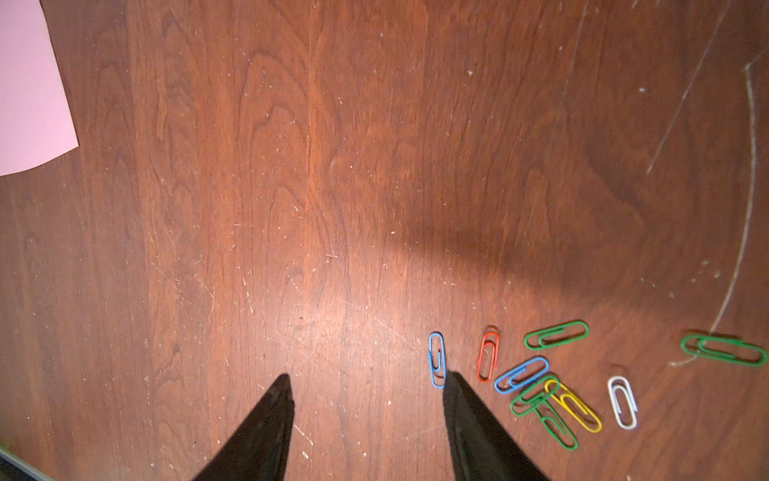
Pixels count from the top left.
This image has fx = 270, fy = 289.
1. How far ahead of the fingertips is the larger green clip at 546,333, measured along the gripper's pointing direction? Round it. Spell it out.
four centimetres
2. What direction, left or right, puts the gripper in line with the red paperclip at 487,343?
right
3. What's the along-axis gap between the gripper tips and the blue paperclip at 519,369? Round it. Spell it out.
three centimetres
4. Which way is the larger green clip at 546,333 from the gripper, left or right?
right
